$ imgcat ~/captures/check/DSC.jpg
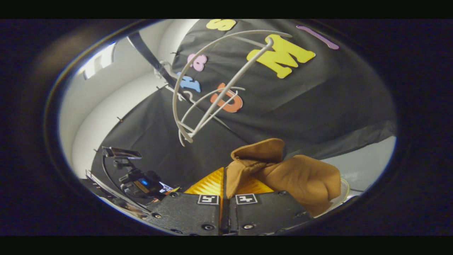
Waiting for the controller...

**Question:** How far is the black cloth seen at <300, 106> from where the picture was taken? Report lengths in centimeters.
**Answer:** 54.8

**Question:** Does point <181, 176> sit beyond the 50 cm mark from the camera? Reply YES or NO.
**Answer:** YES

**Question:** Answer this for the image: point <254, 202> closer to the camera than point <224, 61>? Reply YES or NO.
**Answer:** YES

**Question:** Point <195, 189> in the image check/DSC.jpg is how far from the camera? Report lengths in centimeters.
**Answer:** 9.0

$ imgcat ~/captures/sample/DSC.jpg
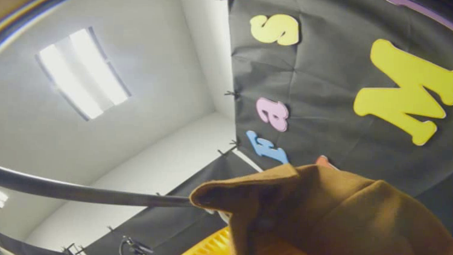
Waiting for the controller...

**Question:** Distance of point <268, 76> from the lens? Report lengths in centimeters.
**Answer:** 68.0

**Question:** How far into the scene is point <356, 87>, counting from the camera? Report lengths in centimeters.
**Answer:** 39.8

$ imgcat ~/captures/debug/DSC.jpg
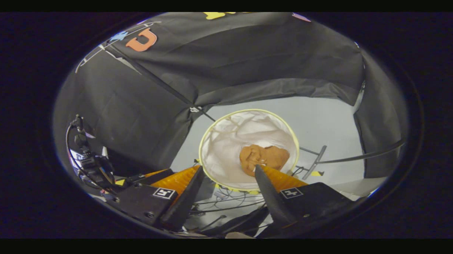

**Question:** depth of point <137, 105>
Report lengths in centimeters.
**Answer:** 66.8

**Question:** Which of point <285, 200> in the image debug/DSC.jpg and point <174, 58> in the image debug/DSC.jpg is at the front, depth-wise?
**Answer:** point <285, 200> in the image debug/DSC.jpg

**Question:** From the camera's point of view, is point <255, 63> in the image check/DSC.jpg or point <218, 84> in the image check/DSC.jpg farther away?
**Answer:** point <218, 84> in the image check/DSC.jpg

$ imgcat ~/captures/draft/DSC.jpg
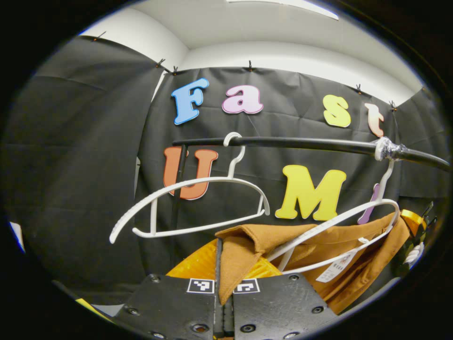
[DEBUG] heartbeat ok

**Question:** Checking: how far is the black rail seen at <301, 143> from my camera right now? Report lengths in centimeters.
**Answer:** 17.7

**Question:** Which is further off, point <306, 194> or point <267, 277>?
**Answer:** point <306, 194>

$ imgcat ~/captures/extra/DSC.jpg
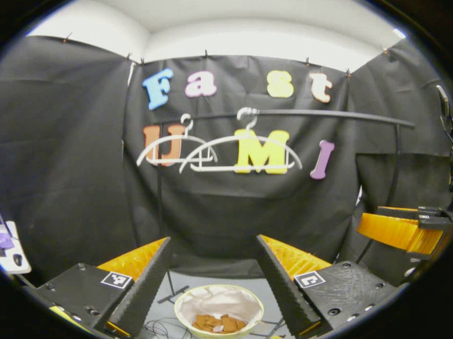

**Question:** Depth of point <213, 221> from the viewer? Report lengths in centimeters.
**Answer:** 101.3

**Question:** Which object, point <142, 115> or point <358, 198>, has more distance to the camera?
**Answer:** point <142, 115>

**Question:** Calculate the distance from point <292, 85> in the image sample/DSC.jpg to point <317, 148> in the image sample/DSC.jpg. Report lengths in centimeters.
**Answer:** 29.3

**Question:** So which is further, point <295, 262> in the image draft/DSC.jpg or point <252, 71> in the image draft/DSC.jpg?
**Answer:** point <252, 71> in the image draft/DSC.jpg

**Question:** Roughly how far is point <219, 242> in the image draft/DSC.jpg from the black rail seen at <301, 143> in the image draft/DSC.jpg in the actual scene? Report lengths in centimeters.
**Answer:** 16.2

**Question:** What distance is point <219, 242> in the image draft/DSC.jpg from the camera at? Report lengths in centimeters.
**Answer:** 11.6

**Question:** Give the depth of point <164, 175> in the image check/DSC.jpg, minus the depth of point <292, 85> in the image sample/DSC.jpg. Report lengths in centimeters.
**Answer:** 52.5

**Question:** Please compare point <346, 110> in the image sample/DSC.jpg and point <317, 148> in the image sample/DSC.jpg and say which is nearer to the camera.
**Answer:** point <346, 110> in the image sample/DSC.jpg

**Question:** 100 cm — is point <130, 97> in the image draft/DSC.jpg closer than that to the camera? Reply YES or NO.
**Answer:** YES

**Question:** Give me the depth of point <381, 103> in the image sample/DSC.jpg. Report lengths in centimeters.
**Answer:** 34.6

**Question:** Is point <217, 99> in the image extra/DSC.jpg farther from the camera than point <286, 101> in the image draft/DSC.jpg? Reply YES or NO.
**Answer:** YES

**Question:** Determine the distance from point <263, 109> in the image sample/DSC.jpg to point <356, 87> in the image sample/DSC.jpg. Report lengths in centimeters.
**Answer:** 46.4

